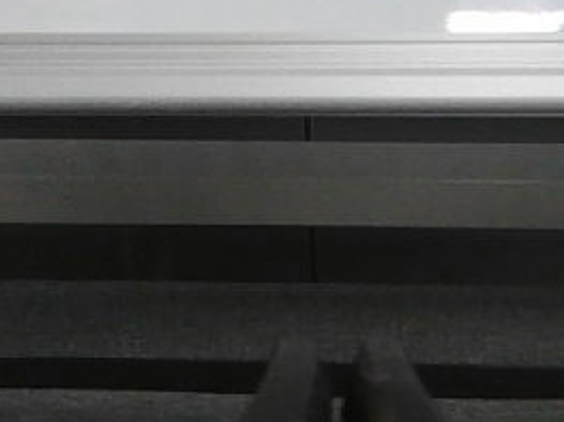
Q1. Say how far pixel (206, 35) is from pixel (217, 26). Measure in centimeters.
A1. 0.4

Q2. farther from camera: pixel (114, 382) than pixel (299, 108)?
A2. Yes.

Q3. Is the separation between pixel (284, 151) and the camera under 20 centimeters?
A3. No.

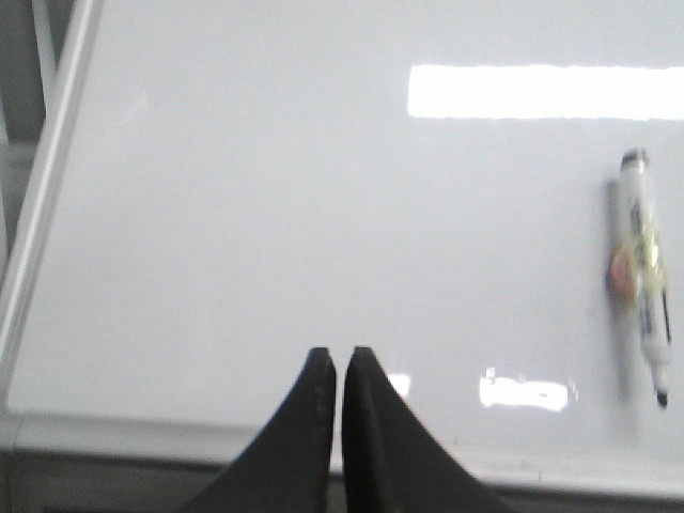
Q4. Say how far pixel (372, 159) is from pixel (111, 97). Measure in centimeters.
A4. 17.4

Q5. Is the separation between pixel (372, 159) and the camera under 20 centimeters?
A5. No.

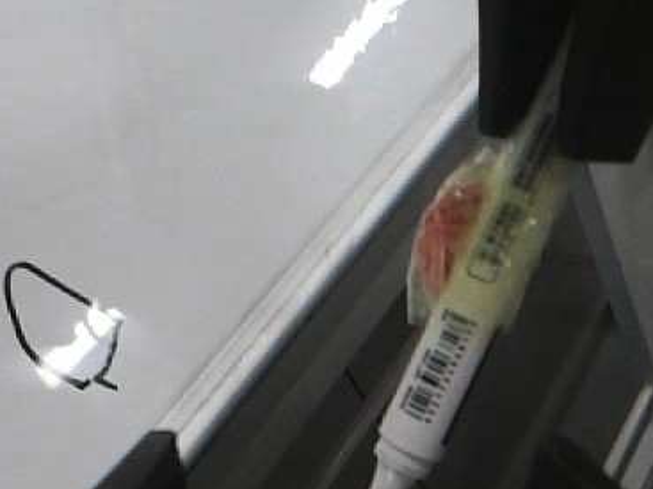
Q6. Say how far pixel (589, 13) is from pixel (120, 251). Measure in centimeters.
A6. 20.5

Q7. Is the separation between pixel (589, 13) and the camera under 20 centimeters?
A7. Yes.

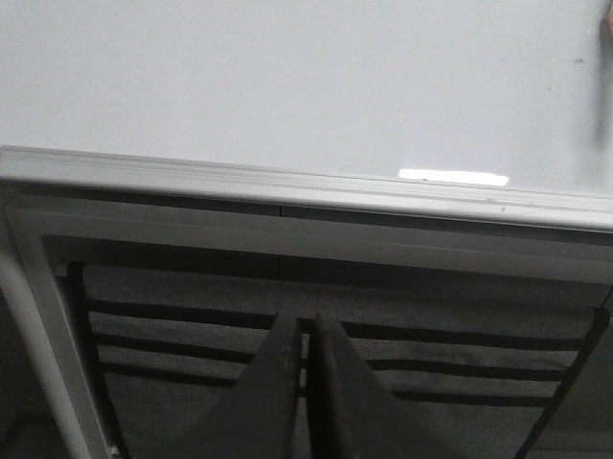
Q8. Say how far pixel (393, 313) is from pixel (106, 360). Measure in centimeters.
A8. 25.1

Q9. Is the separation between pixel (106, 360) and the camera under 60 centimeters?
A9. Yes.

